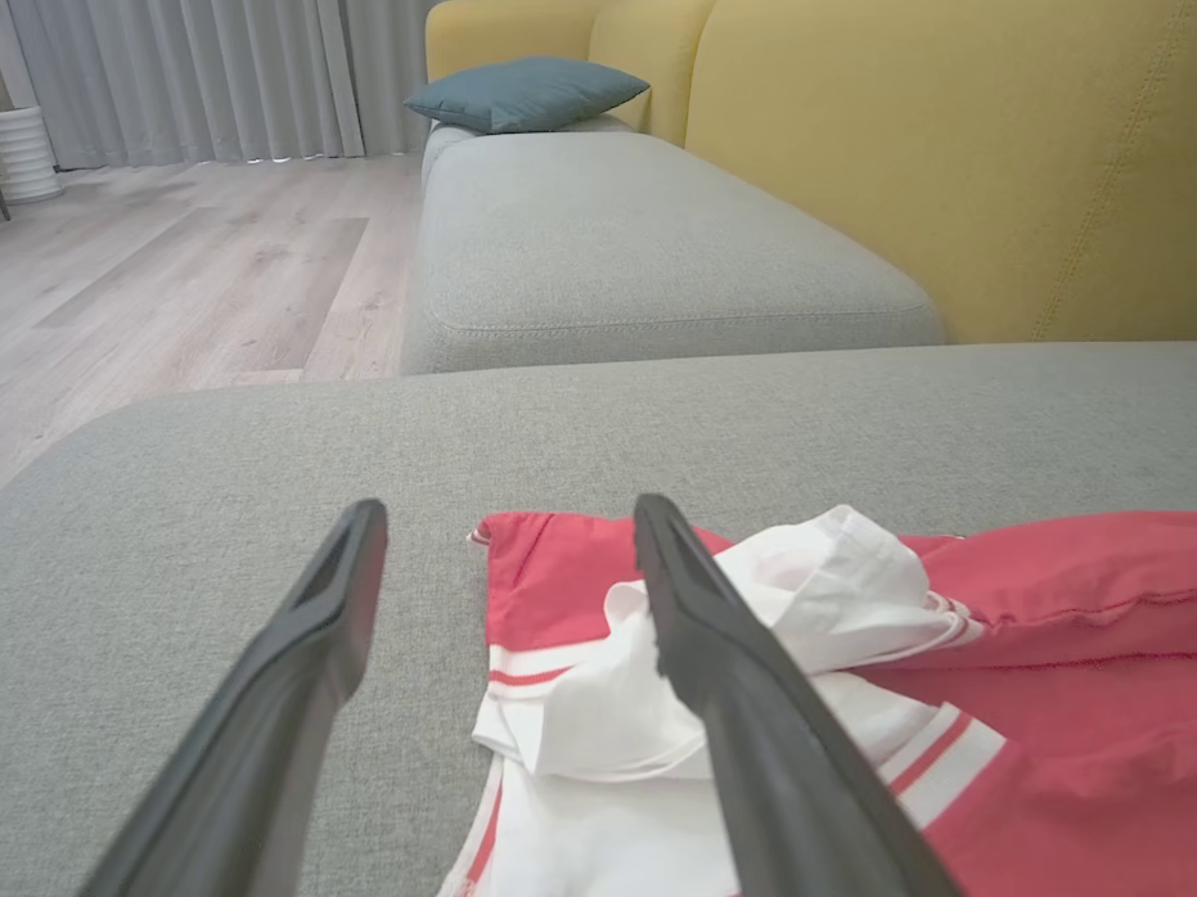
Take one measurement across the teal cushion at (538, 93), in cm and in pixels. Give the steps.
Physical size ≈ 62.7 cm
Edge pixels: (410, 98), (643, 90)
Apparent size = √((643 - 410)² + (98 - 90)²) = 233 px
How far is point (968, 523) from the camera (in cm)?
27.7
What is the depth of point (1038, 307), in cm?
59.3
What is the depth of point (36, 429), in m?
1.12
